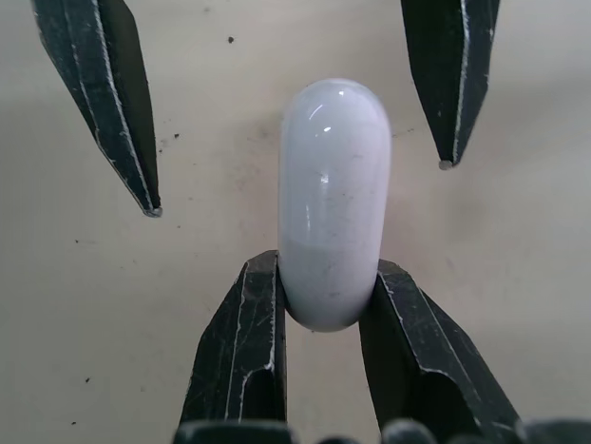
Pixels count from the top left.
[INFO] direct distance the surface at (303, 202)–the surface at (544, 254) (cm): 11
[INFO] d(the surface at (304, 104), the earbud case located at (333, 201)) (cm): 2
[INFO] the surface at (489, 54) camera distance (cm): 9
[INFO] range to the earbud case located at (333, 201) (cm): 7
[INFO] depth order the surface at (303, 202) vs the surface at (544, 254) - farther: surface at (544, 254)
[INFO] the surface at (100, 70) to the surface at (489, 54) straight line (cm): 9
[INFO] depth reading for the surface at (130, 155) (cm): 8
